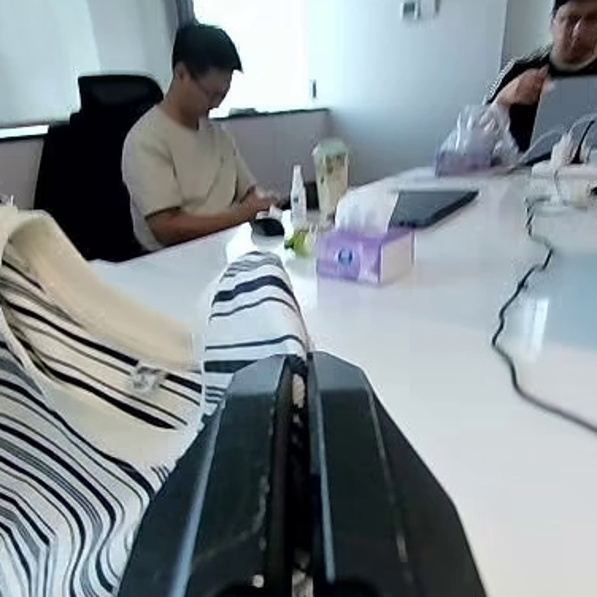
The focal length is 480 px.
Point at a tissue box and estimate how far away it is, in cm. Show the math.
Pixel: (373, 259)
Edge pixels: (316, 256), (413, 256)
Size in the image = 413 - 316 = 97 px
Physical size ≈ 13.5 cm
Distance = focal length · physical size / size in the image = 480 · 13.5 / 97 = 66.8 cm
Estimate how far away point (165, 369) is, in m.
0.18
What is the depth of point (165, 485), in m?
0.07
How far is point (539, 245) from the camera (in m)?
0.73
